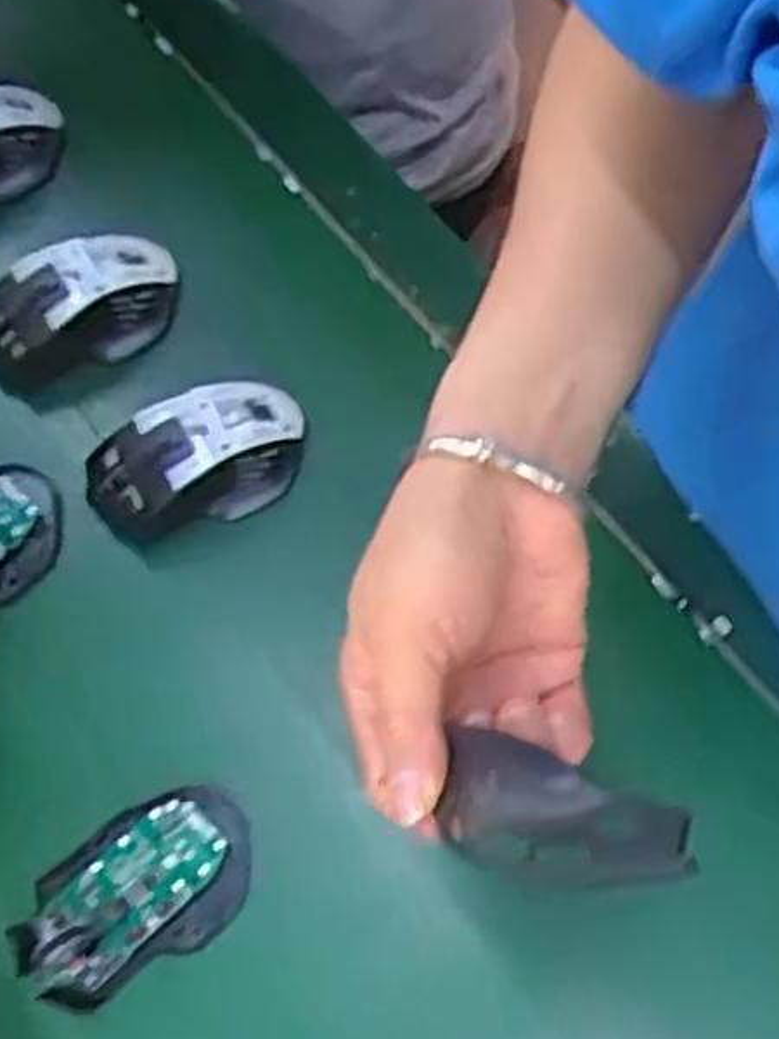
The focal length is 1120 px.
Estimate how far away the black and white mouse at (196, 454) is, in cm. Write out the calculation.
Opposite edges: (86, 491), (308, 427)
Actual size ≈ 12.3 cm
Size in the image = sqrt((308 - 86)^2 + (491 - 427)^2) = 231 px
Distance = focal length * actual size / size in the image = 1120 * 12.3 / 231 = 59.6 cm
